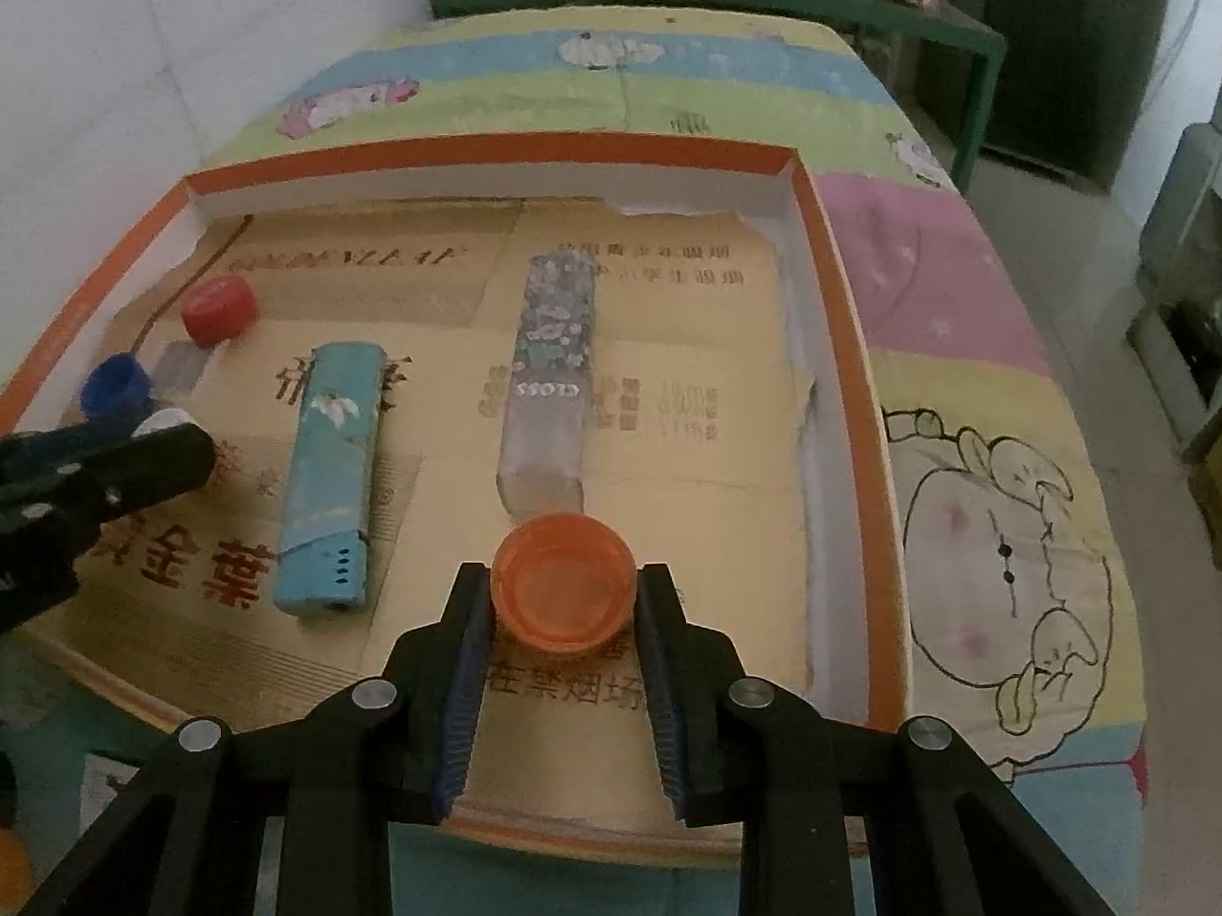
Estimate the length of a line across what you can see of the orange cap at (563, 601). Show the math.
True span ≈ 3.0 cm
Edges: (563, 512), (563, 656)
Span in pixels = 656 − 512 = 144 px
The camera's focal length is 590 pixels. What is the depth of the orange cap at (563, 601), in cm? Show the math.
Distance from the camera = focal length × true span ÷ span in pixels = 590 × 3.0 ÷ 144 = 12.3 cm
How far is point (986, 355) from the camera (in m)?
0.17
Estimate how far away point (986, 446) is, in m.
0.15
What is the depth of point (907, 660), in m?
0.09
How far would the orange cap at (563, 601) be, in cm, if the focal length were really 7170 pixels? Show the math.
Distance from the camera = focal length × true span ÷ span in pixels = 7170 × 3.0 ÷ 144 = 149.4 cm
